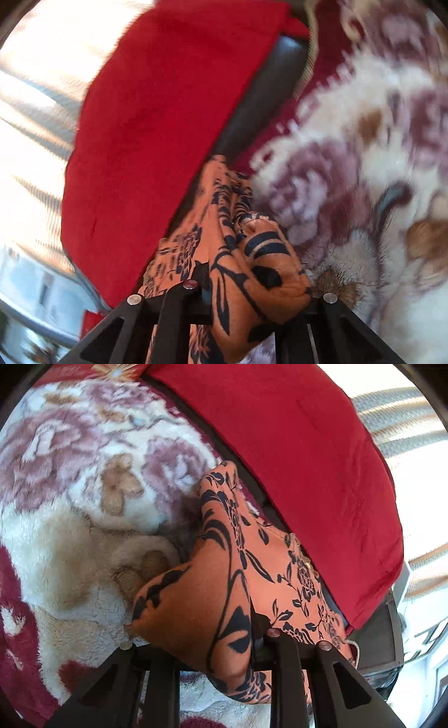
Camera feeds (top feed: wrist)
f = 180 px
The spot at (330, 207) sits 0.138 m from the camera.
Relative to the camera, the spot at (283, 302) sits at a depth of 0.059 m.
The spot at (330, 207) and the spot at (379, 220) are 0.047 m apart.
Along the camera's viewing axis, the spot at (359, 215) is 0.112 m out.
